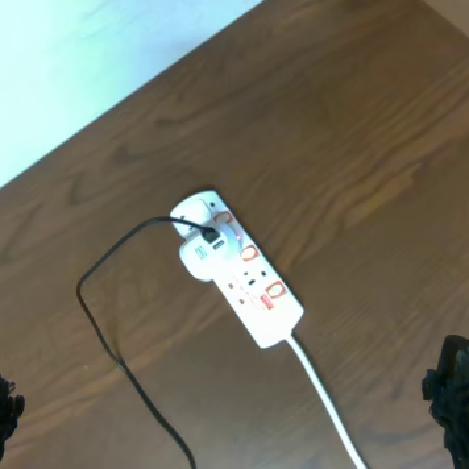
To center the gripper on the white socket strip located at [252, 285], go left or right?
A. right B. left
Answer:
A. right
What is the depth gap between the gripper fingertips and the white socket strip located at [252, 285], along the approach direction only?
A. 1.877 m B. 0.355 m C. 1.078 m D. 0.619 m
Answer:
B. 0.355 m
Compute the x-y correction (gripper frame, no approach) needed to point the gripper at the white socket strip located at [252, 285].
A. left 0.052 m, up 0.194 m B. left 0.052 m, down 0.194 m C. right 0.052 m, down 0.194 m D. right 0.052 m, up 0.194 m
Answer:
C. right 0.052 m, down 0.194 m
